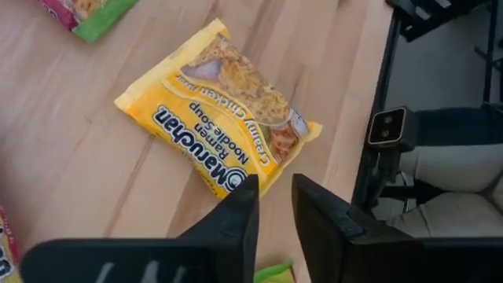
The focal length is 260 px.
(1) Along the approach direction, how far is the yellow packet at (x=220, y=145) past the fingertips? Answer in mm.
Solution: 106 mm.
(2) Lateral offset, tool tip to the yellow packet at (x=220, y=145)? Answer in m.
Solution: Left: 0.04 m.
